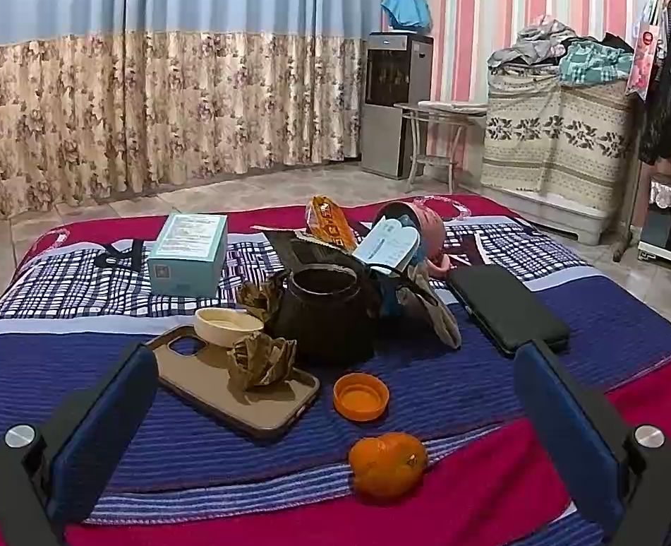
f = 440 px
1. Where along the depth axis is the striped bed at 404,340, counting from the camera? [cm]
The camera is 39.2 centimetres from the striped bed at 404,340.
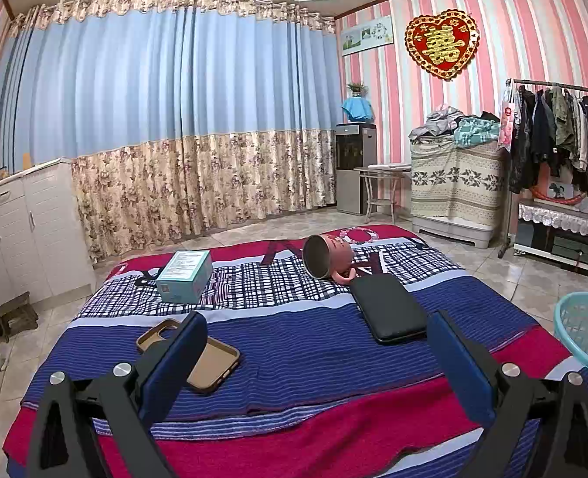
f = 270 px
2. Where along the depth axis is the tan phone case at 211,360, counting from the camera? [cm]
The camera is 29.4 centimetres from the tan phone case at 211,360.
